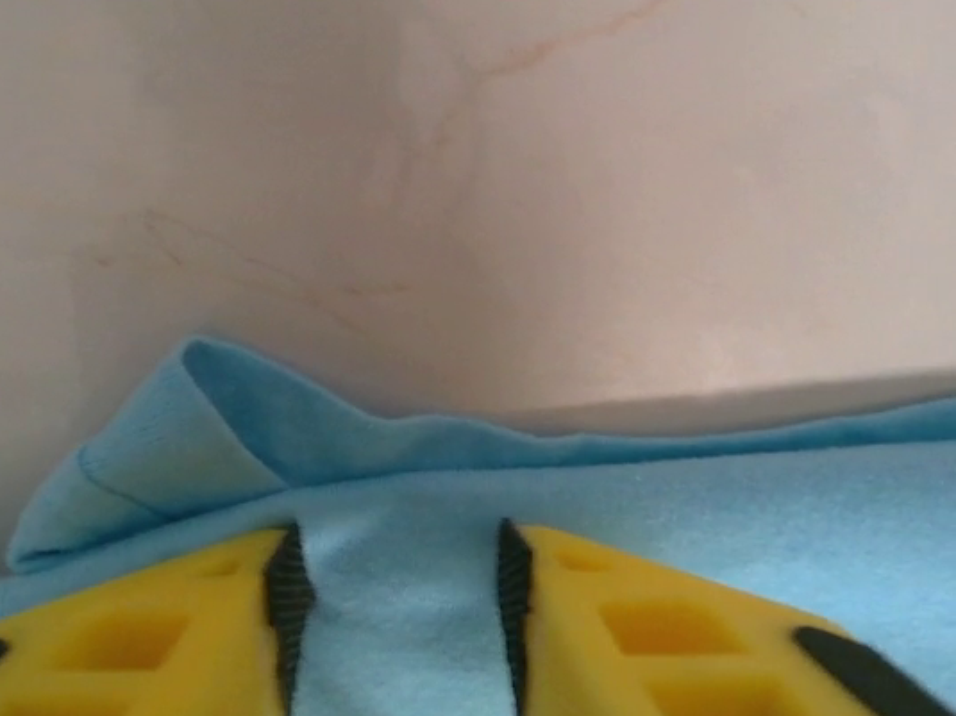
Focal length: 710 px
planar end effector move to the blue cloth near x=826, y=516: Right 0.058 metres and up 0.005 metres
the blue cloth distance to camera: 0.094 metres
